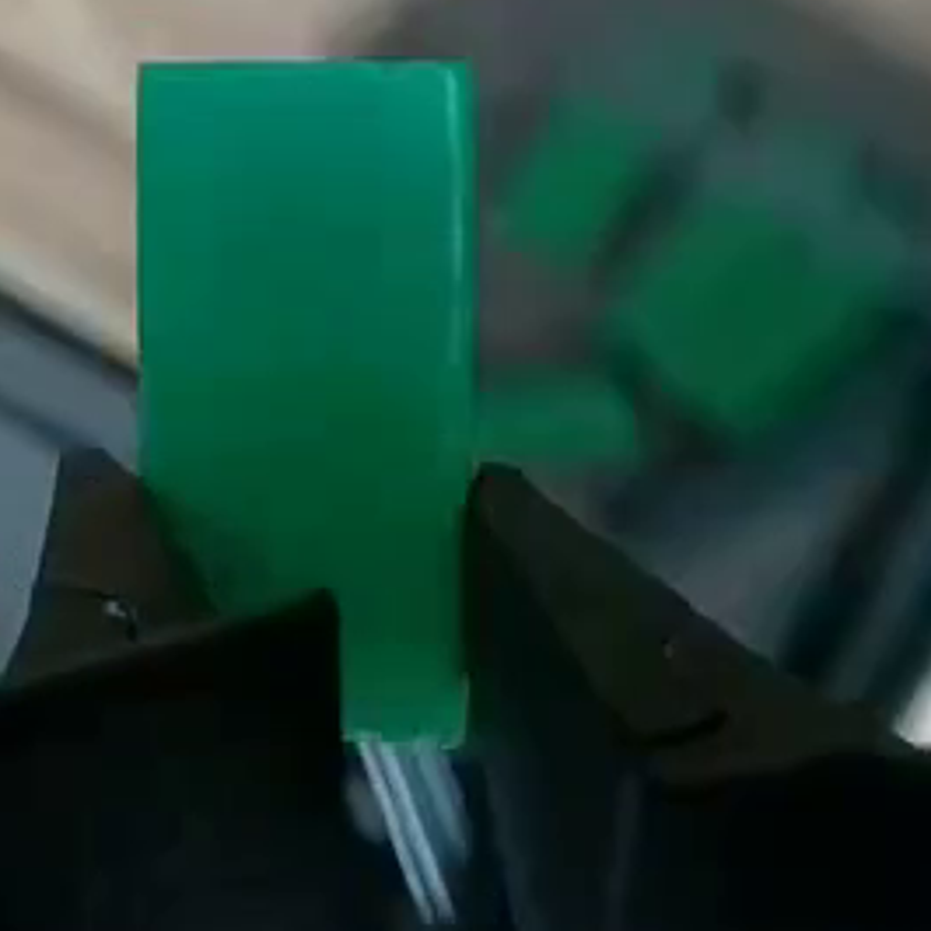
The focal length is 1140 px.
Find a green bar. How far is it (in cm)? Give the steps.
Position in the image: (306, 159)
Endpoints: (141, 402), (470, 402)
Span in pixels = 470 − 141 = 329 px
True span ≈ 2.8 cm
Depth = focal length × true span / span in pixels = 1140 × 2.8 / 329 = 9.7 cm
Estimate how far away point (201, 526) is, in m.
0.10
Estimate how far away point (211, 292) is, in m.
0.10
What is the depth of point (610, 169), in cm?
26.6
